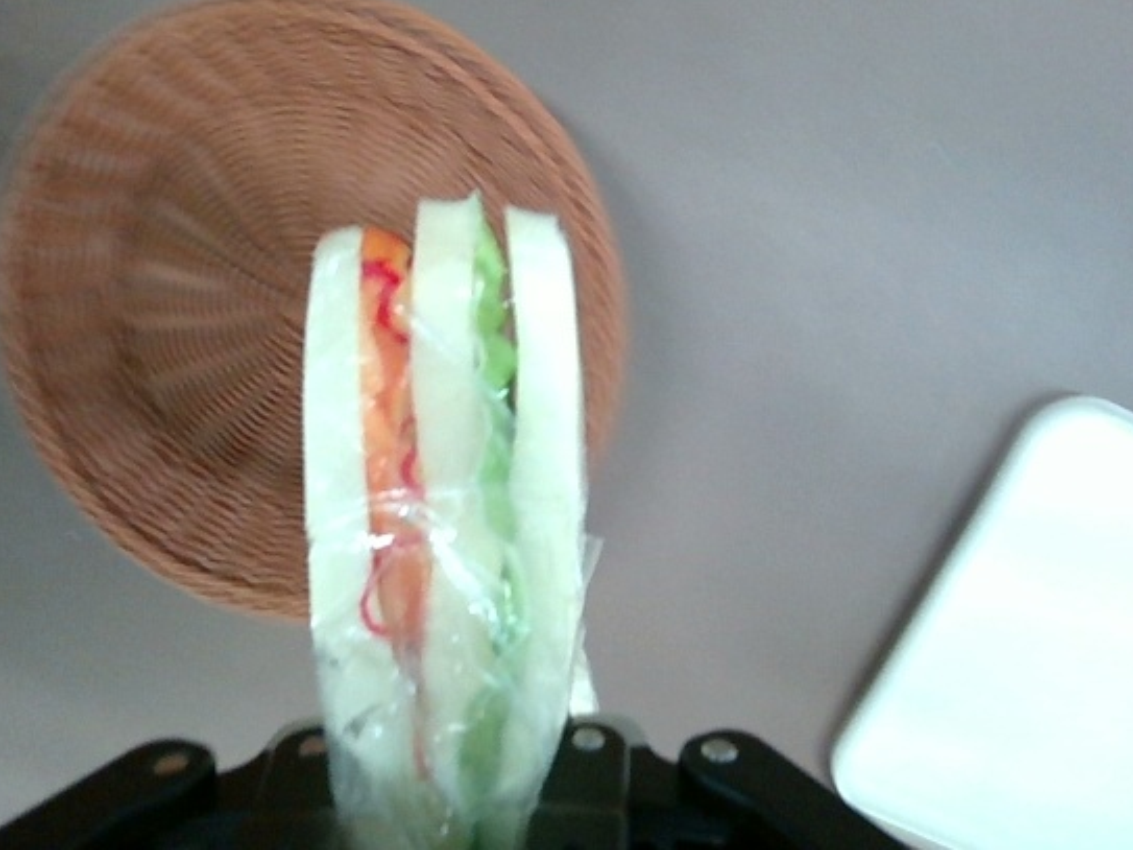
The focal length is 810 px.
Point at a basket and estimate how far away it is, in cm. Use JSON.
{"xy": [159, 331], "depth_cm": 41.2}
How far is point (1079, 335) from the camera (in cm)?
41.3
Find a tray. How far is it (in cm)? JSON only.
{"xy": [1098, 681], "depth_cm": 44.5}
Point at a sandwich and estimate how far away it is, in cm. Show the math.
Pixel: (449, 535)
Edges: (305, 525), (583, 519)
Size in the image = √((583 − 305)² + (525 − 519)²) = 278 px
True size ≈ 4.1 cm
Distance from the camera = focal length × true size / size in the image = 810 × 4.1 / 278 = 11.9 cm
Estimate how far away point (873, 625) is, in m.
0.446
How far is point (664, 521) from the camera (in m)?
0.438
